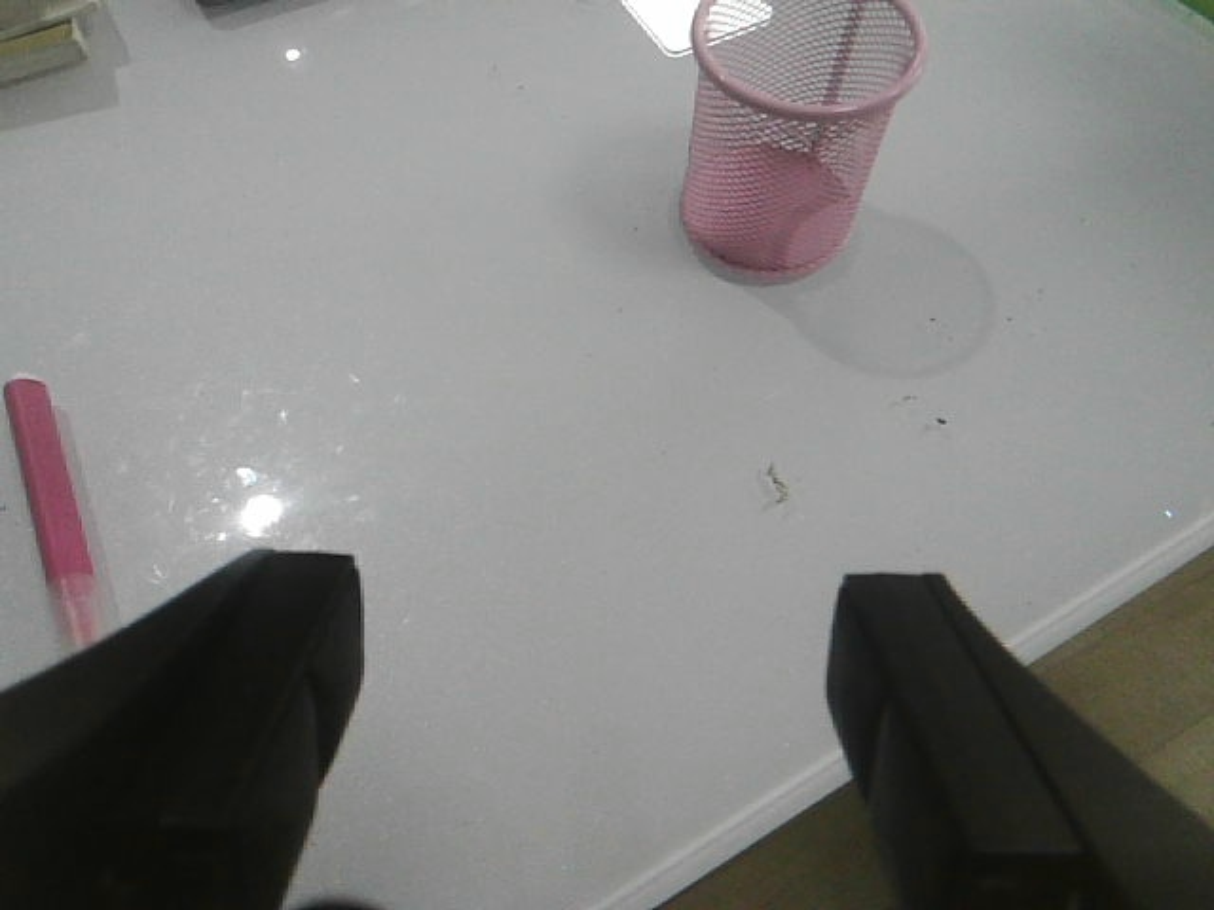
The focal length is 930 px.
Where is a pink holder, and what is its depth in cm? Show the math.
Location: (799, 133)
Edge pixels: (691, 131), (880, 141)
Size in the image = sqrt((880 - 691)^2 + (141 - 131)^2) = 189 px
Actual size ≈ 7.6 cm
Distance = focal length * actual size / size in the image = 930 * 7.6 / 189 = 37.4 cm
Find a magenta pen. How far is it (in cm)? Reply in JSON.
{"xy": [50, 507], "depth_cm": 34.6}
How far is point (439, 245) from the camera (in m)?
0.430
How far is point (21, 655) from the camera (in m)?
0.330
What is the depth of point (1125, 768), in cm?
7.7
